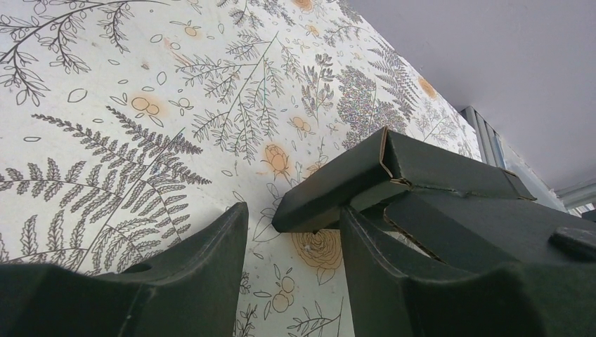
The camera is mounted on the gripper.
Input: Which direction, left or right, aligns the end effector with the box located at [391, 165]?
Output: right
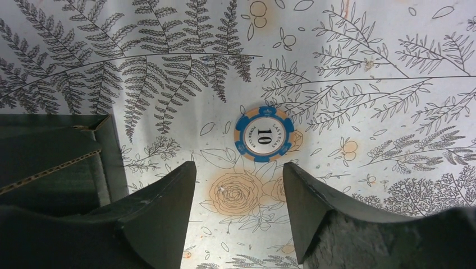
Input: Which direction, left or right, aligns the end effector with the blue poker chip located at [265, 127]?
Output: right
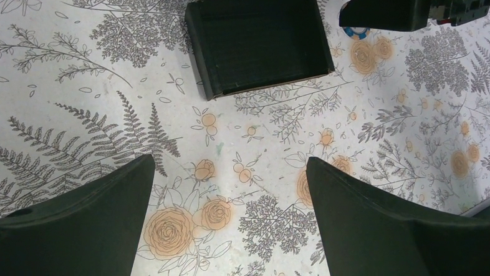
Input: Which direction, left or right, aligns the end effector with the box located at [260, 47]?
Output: right
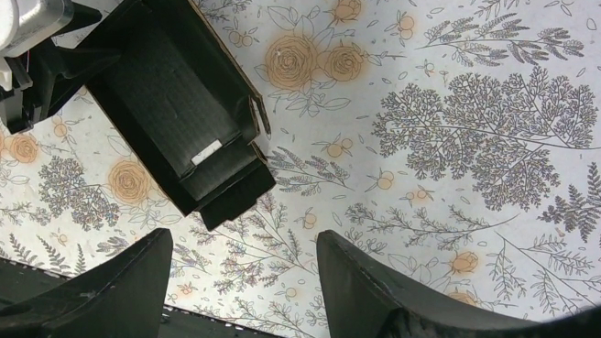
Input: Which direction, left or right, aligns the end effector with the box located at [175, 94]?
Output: left
